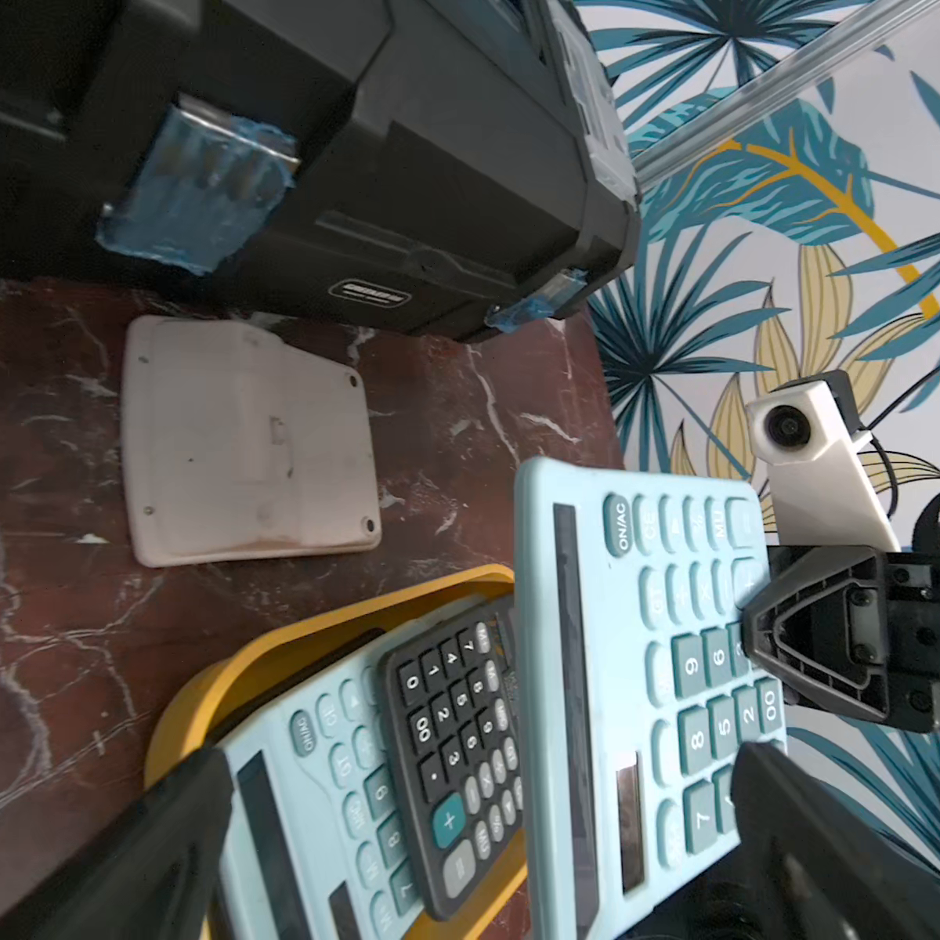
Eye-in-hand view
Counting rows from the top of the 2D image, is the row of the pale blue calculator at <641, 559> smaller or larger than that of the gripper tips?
Smaller.

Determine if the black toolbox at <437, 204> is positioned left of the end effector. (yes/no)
Yes.

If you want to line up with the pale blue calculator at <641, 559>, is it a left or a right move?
right

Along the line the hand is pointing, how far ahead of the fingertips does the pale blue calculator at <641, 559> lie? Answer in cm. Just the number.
7.2

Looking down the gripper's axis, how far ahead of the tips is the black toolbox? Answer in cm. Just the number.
22.0

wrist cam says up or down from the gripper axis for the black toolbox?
up

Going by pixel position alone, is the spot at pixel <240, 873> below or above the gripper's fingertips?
Below.

